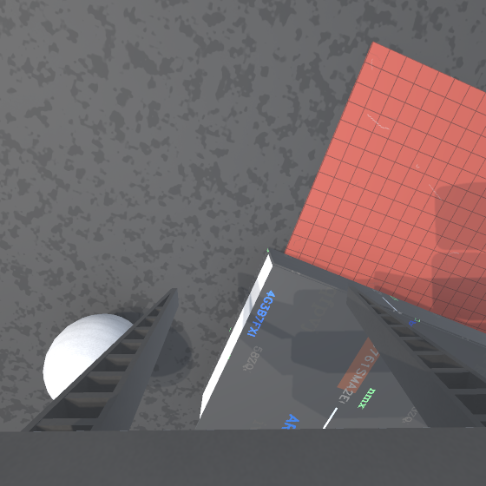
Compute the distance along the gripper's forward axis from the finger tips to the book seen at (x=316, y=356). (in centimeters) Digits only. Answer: 1.8
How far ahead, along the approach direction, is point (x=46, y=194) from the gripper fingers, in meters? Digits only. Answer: 0.046
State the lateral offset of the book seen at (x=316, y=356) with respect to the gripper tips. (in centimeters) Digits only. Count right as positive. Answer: +3.6
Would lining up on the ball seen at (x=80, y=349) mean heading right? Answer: No.
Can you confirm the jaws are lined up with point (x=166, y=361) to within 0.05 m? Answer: No.
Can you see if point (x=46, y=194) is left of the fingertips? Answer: Yes.
